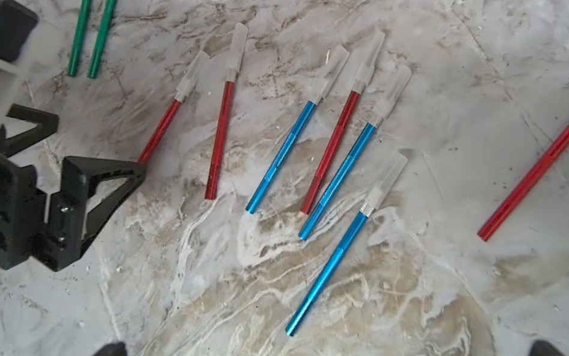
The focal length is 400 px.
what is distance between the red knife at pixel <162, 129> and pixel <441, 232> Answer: 24.8 centimetres
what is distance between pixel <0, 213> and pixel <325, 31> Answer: 25.1 centimetres
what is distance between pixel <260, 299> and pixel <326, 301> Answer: 5.2 centimetres
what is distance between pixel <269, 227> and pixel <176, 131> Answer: 12.3 centimetres
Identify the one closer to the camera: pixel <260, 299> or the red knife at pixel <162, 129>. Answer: Pixel <260, 299>
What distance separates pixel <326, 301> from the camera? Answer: 29.4 centimetres
